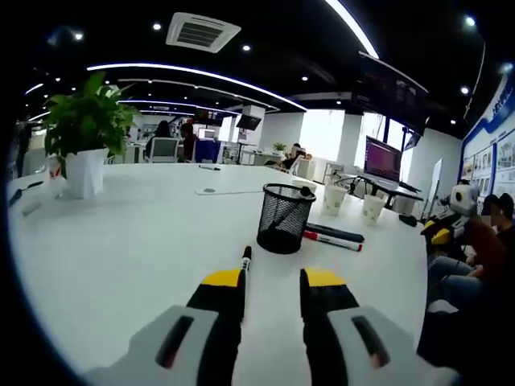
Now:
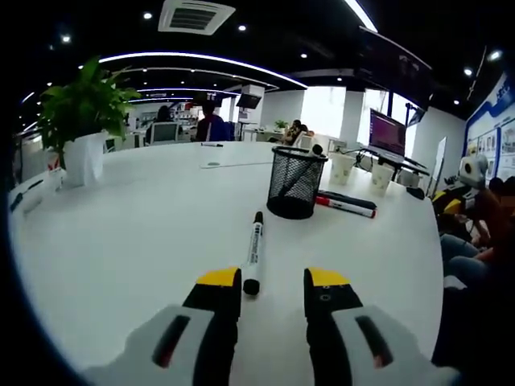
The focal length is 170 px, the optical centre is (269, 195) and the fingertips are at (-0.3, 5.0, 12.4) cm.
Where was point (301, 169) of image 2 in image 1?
[289, 207]
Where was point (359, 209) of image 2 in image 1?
[346, 243]
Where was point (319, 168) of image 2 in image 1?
[306, 207]
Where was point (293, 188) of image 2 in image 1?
[281, 224]
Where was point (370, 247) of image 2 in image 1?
[352, 281]
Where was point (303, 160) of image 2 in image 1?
[291, 201]
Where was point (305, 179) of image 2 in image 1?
[293, 216]
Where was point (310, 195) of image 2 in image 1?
[297, 231]
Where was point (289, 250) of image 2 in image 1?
[274, 284]
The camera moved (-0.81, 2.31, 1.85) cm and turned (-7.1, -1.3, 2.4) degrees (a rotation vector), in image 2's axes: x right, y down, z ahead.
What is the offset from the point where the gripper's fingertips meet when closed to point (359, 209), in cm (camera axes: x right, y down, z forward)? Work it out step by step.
In image 1: (346, 243)
Lens distortion: small
Without the rotation = (346, 243) rotated by (7.1, 1.3, -2.4) degrees = (350, 218)
Disparity in x = 350 - 359 = -9 px, too small to triangulate
Depth ≈ 29.7 cm
Right of the camera ≈ 17.5 cm
Down from the camera ≈ 2.7 cm
From the fingertips = (right, down, depth) - fingertips = (17.5, 2.7, 29.7) - (-0.3, 5.0, 12.4) = (17.8, -2.3, 17.3) cm
Between the fingers? no
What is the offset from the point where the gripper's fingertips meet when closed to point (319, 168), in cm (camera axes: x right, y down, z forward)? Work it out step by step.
In image 1: (306, 207)
Lens distortion: too large to triangulate
Depth ≈ 23.5 cm
Right of the camera ≈ 7.2 cm
Down from the camera ≈ -3.9 cm
From the fingertips = (right, down, depth) - fingertips = (7.2, -3.9, 23.5) - (-0.3, 5.0, 12.4) = (7.5, -8.9, 11.1) cm
Between the fingers? no
